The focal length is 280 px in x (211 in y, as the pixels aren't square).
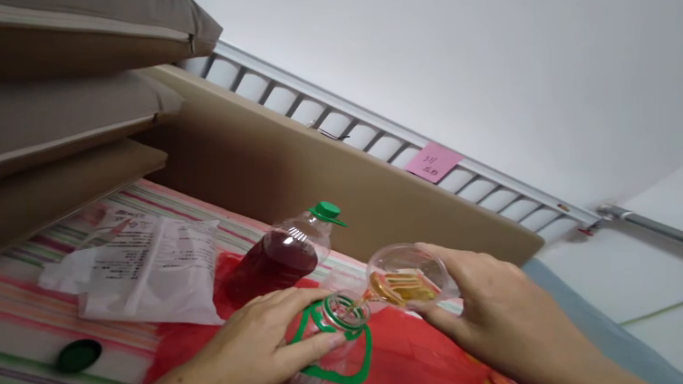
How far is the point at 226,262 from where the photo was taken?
569 mm

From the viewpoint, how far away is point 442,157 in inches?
39.72

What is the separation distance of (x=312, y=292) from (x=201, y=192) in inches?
27.13

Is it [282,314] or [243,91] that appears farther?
[243,91]

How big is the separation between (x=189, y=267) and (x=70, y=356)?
0.19 meters

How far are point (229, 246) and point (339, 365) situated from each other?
466mm

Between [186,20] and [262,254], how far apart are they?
1.547 feet

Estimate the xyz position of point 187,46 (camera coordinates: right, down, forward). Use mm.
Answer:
(-226, -282, 390)

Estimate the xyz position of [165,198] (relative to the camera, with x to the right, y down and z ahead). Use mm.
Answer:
(-459, 22, 680)

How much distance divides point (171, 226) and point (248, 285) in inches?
8.22

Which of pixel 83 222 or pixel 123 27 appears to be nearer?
pixel 123 27

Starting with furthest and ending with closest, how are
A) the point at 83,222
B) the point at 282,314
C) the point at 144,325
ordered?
the point at 83,222 → the point at 144,325 → the point at 282,314

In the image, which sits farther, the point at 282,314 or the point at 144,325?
the point at 144,325

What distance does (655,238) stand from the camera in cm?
120.7

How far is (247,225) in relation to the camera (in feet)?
2.51

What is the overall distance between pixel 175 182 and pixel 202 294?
52.8 centimetres

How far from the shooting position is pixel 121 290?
364mm

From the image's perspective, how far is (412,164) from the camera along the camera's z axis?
3.341 feet

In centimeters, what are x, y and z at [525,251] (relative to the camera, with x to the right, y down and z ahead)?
(63.1, 28.0, 110.1)

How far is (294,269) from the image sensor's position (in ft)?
1.57

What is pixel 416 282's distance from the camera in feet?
0.98

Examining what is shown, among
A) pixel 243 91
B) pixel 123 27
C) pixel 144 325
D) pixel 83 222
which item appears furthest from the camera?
pixel 243 91

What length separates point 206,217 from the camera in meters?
0.69
